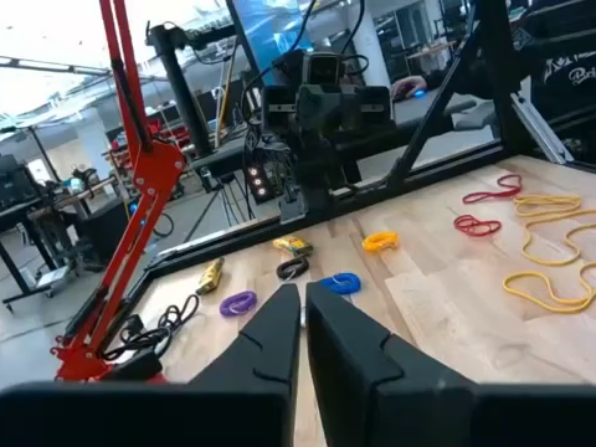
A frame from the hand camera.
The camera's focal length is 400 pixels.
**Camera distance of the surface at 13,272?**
Roughly 417.9 cm.

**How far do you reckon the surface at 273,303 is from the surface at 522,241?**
Roughly 46.2 cm.

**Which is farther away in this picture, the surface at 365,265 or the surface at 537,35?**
The surface at 537,35.

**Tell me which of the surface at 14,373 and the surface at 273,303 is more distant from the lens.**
The surface at 14,373.

